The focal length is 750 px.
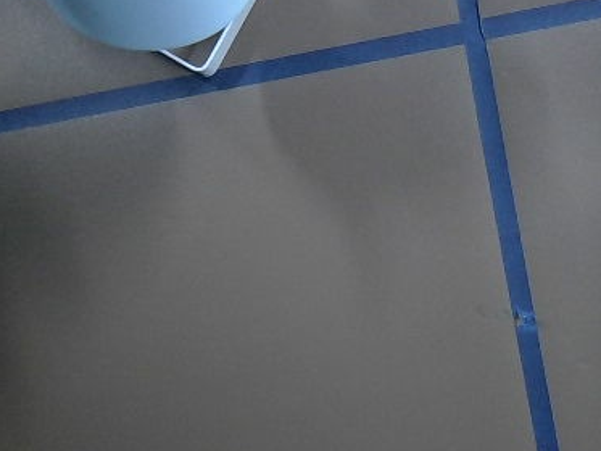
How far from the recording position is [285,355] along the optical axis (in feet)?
1.147

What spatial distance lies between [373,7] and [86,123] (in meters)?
0.144

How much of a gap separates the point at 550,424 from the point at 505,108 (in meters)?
0.147

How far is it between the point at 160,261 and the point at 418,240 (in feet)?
0.395

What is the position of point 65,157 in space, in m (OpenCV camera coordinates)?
(-0.109, -0.032, 0.365)

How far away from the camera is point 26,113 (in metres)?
0.367

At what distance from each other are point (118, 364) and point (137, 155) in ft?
0.322

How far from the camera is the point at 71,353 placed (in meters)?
0.363

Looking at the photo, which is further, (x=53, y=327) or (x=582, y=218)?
(x=53, y=327)

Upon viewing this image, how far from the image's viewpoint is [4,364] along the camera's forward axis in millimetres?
367

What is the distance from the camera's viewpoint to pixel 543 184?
0.334m

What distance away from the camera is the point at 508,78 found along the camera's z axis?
0.337 metres

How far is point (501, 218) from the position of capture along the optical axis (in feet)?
1.107

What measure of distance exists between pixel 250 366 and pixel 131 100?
0.136 metres

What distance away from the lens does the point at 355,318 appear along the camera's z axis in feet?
1.134

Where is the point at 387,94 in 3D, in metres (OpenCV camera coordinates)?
(0.040, -0.061, 0.344)

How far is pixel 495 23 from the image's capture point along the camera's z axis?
0.338 meters

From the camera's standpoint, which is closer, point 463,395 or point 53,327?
point 463,395

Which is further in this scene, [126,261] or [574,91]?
[126,261]

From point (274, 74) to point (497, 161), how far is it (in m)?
0.110

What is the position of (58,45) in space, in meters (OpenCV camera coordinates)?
(-0.112, -0.084, 0.365)
